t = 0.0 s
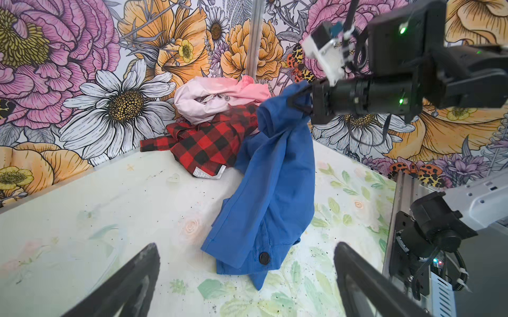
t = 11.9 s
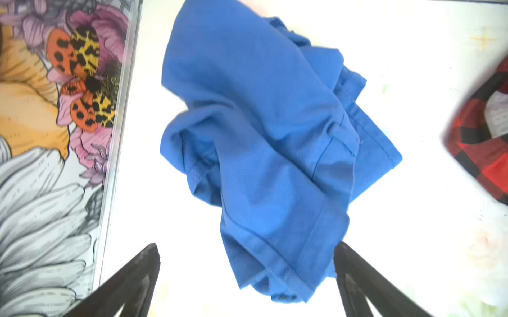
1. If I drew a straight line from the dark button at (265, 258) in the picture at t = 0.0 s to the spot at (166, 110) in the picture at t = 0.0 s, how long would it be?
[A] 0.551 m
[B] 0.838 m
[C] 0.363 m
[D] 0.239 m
A
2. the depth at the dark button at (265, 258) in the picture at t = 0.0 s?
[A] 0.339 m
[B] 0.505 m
A
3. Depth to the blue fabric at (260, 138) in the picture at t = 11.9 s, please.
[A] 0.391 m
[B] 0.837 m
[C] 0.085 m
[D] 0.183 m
D
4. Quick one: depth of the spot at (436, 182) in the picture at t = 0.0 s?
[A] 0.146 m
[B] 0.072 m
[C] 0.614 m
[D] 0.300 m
C
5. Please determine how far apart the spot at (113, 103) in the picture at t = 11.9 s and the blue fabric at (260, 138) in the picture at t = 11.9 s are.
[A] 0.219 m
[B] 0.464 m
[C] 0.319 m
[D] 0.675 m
C
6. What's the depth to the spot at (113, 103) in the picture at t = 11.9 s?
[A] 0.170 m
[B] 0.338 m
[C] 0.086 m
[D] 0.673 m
B
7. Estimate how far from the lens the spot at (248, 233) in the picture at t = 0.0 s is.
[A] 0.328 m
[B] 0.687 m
A
